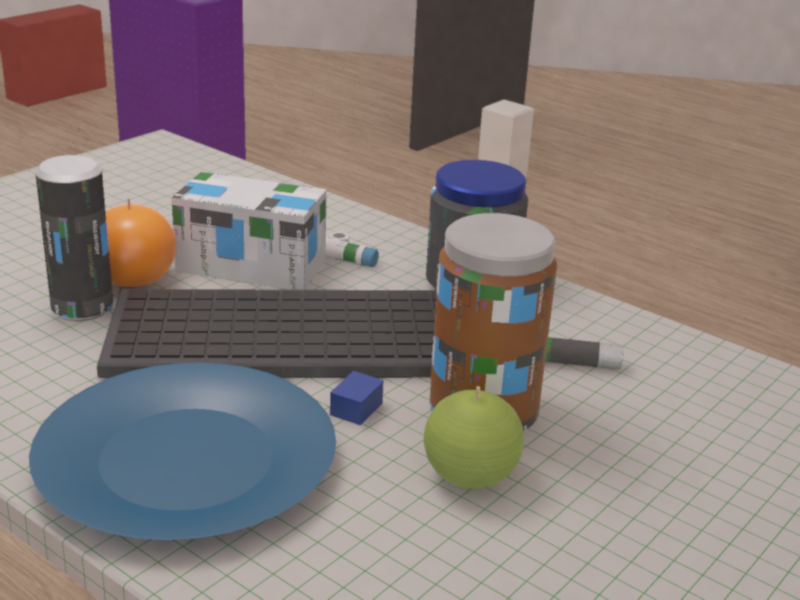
[request] The plate seen at (182, 451) closer than the battery seen at (584, 353)? Answer yes or no.
[reply] Yes
[request] Estimate depth: the jar seen at (494, 311). (in cm) Digits only.
[reply] 77.5
[request] How much is the distance from the block seen at (356, 398) to the battery seen at (584, 353) (cm)? Digits only.
[reply] 20.5
[request] What's the distance to point (84, 406) from the camera position (cm)? Digits only.
[reply] 82.2
